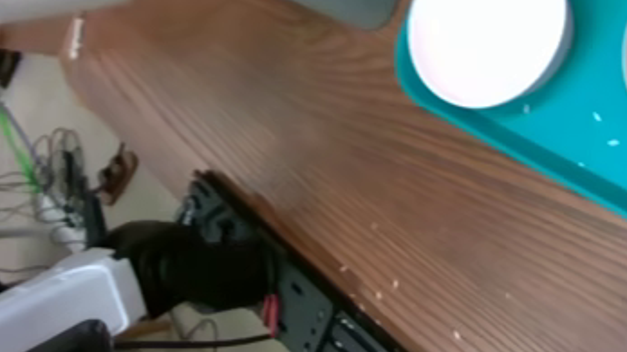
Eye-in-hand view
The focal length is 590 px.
Q1. I need to know which is nearer the camera, the surface at x=492, y=313 or the surface at x=62, y=170.
A1. The surface at x=492, y=313.

Q2. Which is further off, the surface at x=291, y=141 or the surface at x=385, y=35?
A2. The surface at x=291, y=141.

Q3. Please compare the surface at x=456, y=127 and the surface at x=302, y=26 and say which is nearer to the camera.
A3. The surface at x=456, y=127.

Q4. From the camera's point of view, is the surface at x=306, y=100 more than 100 cm away? Write 1 for yes and 0 for no.
A4. 0

